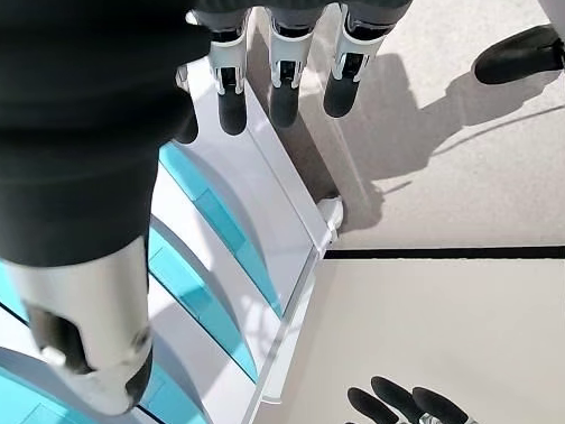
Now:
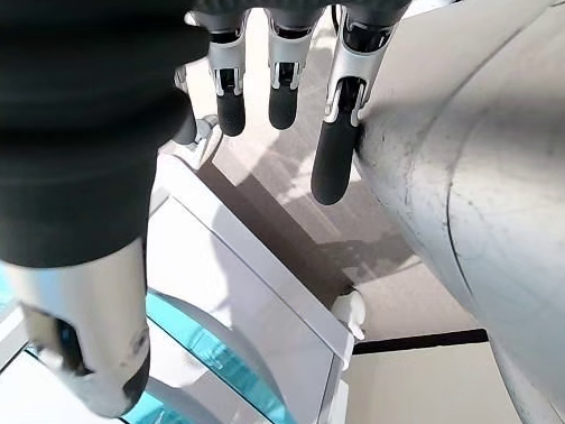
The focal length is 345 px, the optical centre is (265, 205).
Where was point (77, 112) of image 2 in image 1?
on the gripper
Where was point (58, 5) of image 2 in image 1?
on the gripper
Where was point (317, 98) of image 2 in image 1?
out of view
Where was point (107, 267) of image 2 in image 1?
on the gripper
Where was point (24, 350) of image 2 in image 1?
hidden
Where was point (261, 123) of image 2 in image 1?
out of view
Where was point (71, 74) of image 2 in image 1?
on the gripper
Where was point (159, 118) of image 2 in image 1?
on the gripper
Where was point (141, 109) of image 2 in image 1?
on the gripper
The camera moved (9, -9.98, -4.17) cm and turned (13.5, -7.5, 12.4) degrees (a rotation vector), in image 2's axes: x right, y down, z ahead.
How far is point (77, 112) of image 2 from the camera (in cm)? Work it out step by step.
In image 1: it moves with the camera, so can't triangulate
Depth ≈ 4.8 cm
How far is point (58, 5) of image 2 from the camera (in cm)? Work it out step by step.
In image 1: it moves with the camera, so can't triangulate
Depth ≈ 4.1 cm
